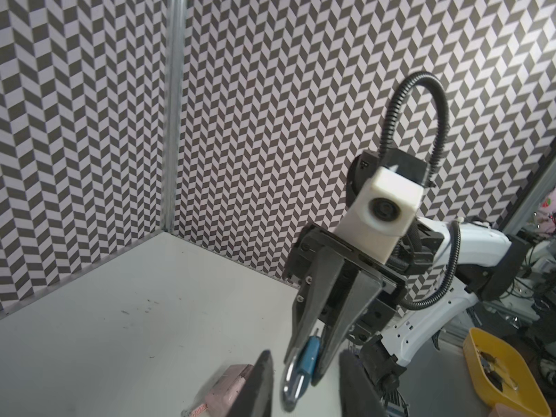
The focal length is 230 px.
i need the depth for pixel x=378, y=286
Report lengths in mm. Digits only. 162
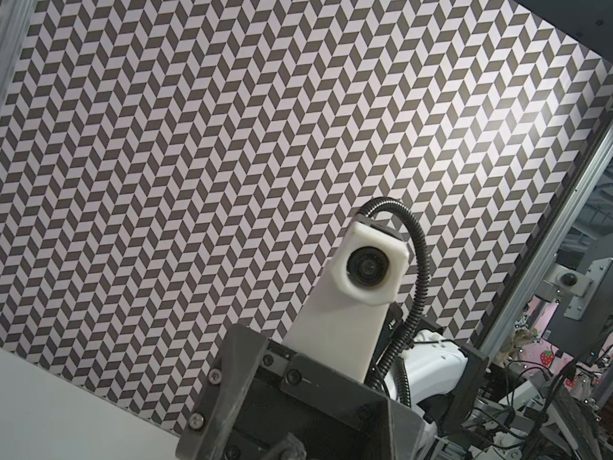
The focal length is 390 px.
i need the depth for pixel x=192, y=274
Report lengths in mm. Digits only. 745
